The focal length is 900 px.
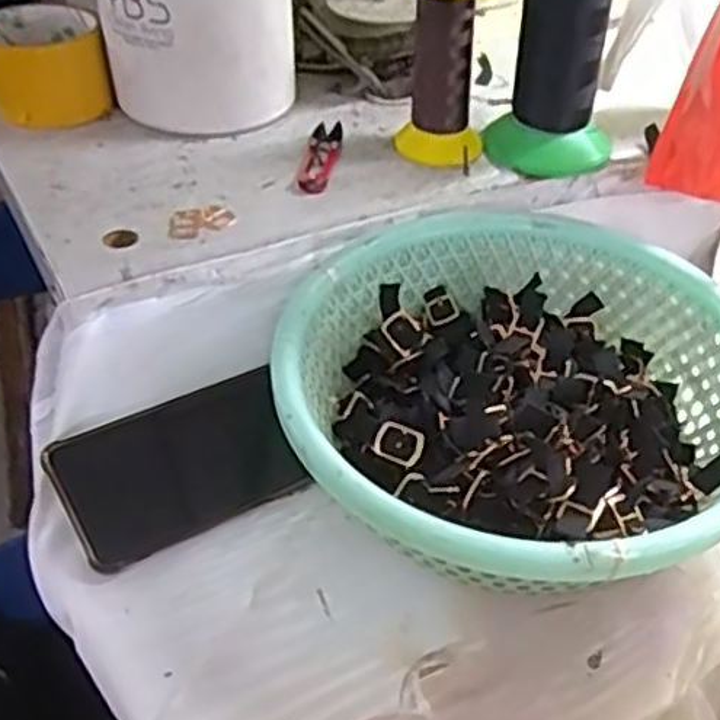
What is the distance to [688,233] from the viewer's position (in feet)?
2.225

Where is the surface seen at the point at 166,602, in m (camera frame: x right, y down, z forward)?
(-0.099, 0.128, 0.467)

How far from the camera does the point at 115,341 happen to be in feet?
1.724

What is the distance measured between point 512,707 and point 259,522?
6.98 inches

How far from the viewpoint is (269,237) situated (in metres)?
0.554

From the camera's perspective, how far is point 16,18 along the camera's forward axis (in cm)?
74.3

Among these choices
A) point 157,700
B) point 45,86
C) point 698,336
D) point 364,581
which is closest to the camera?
point 157,700

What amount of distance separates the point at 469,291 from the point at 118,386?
8.86 inches

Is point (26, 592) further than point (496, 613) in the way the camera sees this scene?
Yes

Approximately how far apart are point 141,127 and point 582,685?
489 mm

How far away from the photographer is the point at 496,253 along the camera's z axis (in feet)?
1.923

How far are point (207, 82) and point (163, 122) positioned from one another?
0.160ft

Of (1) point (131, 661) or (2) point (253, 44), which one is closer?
(1) point (131, 661)

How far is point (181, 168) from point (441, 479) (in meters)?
0.313

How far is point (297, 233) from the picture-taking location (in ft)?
1.834

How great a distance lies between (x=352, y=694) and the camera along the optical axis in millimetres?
423

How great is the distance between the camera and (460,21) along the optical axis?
22.69 inches

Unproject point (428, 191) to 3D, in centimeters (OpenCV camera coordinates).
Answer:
(4.6, -10.7, 59.8)

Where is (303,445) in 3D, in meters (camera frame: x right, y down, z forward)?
(-0.026, 0.042, 0.429)

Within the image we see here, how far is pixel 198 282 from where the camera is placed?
1.766 feet

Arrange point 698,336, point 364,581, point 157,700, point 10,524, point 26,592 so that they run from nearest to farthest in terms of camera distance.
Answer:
point 157,700 < point 364,581 < point 698,336 < point 26,592 < point 10,524

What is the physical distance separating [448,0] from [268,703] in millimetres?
423
